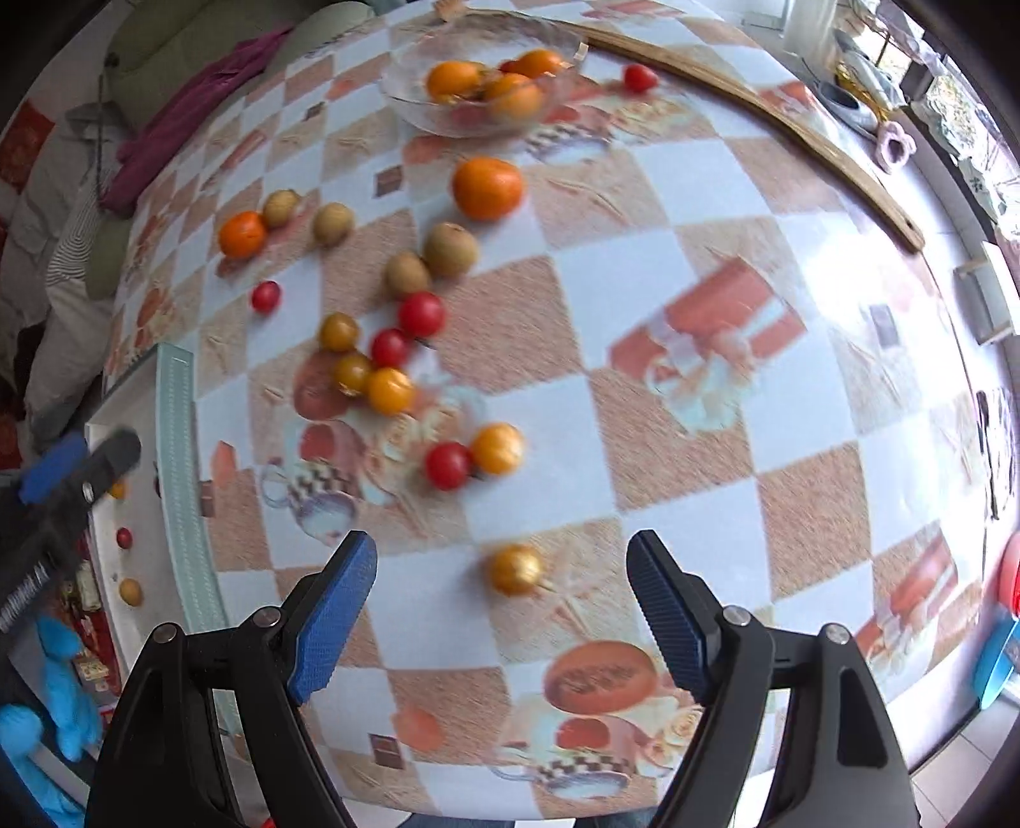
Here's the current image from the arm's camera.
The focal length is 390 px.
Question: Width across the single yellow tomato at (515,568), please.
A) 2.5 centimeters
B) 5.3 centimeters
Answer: A

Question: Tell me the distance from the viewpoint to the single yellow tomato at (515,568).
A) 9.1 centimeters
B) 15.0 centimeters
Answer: B

